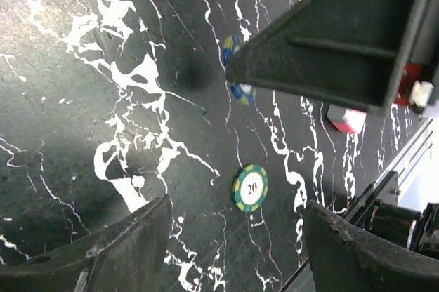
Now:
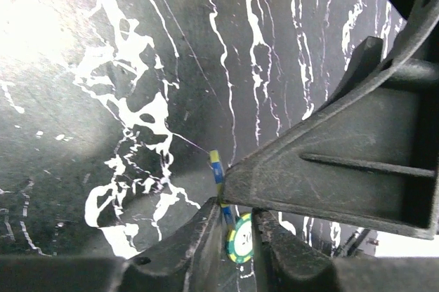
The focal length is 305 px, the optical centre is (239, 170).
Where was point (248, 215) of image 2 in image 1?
[251, 166]
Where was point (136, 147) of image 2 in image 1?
[132, 106]
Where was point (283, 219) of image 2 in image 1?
[290, 170]
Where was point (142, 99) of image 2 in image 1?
[131, 61]
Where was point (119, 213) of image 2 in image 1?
[125, 166]
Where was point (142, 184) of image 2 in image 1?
[142, 140]
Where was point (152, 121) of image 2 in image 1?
[144, 81]
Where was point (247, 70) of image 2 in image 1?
[234, 25]
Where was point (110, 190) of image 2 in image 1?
[114, 146]
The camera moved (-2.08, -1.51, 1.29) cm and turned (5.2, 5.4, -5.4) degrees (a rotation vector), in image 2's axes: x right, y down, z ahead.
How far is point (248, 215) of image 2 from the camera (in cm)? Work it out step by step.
In image 1: (251, 166)
Lens distortion: small
Without the rotation = (251, 166) rotated by (-5.2, -5.4, 5.4) degrees = (221, 194)
Parallax in x = 221 - 248 = -27 px
Pixels from centre = 221 - 239 = -18 px
Depth = (focal length × move right - pixels from centre × move ahead) / parallax = (305 × (-2.08) - (-18) × 1.29) / (-27) = (-634.4 - (-23.22)) / (-27) = -611.18 / (-27) = 22.6 cm
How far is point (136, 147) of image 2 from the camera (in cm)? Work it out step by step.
In image 1: (132, 106)
Lens distortion: small
Without the rotation = (132, 106) rotated by (-5.2, -5.4, 5.4) degrees = (106, 121)
Parallax in x = 106 - 136 = -30 px
Pixels from centre = 106 - 239 = -133 px
Depth = (focal length × move right - pixels from centre × move ahead) / parallax = (305 × (-2.08) - (-133) × 1.29) / (-30) = (-634.4 - (-171.57)) / (-30) = -462.83 / (-30) = 15.4 cm
